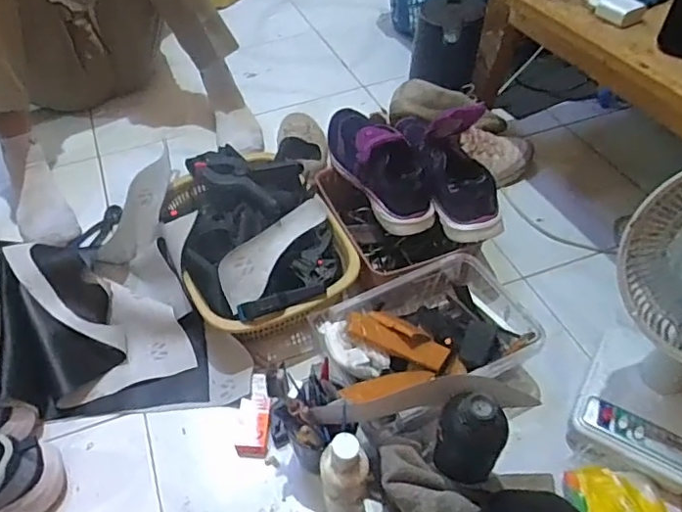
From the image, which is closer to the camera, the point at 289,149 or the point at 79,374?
the point at 79,374

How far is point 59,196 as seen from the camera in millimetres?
967

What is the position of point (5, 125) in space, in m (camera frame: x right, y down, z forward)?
(-0.574, -0.222, 0.888)

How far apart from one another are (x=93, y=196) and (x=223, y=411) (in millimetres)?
522

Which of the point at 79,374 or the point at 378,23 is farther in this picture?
the point at 378,23

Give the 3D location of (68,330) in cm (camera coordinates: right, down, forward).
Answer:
(-38.7, 10.5, 75.4)

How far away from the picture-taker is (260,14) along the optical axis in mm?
1466

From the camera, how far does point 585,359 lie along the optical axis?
77.2cm

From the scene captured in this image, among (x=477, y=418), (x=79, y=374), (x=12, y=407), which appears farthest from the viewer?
(x=79, y=374)

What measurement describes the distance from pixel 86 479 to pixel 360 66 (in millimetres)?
998

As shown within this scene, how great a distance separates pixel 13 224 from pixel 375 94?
2.536 feet

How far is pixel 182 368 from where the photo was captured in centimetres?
78.3

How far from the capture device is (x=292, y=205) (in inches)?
33.67

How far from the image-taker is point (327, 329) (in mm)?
722

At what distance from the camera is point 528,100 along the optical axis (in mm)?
1193

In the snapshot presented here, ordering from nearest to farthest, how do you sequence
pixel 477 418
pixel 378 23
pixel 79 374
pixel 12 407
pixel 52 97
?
pixel 477 418
pixel 12 407
pixel 79 374
pixel 52 97
pixel 378 23

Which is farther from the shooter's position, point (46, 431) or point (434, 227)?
point (434, 227)

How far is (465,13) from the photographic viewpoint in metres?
1.020

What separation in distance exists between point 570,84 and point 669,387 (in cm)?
63.9

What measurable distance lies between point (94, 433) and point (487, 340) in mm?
521

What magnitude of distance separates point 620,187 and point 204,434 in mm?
790

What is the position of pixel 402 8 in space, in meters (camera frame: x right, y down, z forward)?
(0.140, -0.578, 1.298)

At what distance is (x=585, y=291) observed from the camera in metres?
0.861
